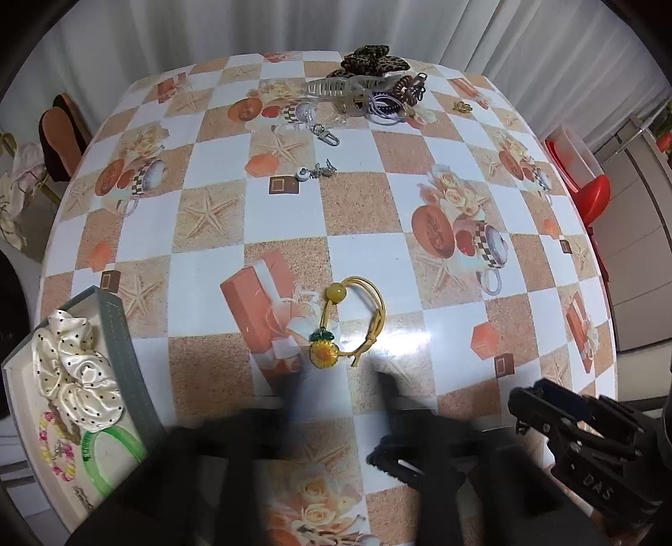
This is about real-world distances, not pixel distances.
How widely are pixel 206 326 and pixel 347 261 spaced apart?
0.377 ft

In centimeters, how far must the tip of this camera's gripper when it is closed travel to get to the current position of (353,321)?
5.4

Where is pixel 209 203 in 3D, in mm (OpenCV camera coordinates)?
(-111, -72, 194)

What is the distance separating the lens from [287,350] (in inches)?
6.70

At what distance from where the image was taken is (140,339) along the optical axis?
0.153 m

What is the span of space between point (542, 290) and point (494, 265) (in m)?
0.076

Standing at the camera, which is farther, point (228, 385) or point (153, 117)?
point (153, 117)

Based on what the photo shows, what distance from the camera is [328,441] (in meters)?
0.155

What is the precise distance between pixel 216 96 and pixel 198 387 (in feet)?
1.097

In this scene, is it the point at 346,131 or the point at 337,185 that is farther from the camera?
the point at 346,131

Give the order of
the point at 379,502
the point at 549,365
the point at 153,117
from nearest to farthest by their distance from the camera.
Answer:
the point at 379,502
the point at 549,365
the point at 153,117

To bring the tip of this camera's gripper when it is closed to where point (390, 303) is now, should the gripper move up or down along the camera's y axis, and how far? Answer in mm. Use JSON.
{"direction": "up", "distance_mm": 23}

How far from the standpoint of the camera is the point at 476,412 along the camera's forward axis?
173 millimetres

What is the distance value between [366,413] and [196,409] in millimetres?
120

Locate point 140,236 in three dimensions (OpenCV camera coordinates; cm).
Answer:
(-17.4, -4.4, 17.6)

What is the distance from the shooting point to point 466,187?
9.49 inches

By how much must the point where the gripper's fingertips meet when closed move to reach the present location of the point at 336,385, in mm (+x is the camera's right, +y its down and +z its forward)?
(-2, 32, 37)

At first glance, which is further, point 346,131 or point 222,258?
point 346,131

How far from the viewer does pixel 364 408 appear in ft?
0.542

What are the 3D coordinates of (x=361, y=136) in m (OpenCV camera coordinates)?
(0.024, -0.160, 0.241)

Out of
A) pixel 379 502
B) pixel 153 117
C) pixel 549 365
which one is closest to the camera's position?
pixel 379 502

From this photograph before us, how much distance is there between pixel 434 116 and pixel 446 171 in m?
0.110

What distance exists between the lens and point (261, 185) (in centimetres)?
20.6

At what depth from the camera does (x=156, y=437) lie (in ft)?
0.402

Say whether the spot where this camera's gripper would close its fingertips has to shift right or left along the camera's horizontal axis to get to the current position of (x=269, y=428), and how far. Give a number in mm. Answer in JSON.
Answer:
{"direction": "left", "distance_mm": 47}

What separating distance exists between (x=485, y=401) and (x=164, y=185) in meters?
0.349

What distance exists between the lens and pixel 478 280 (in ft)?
0.682
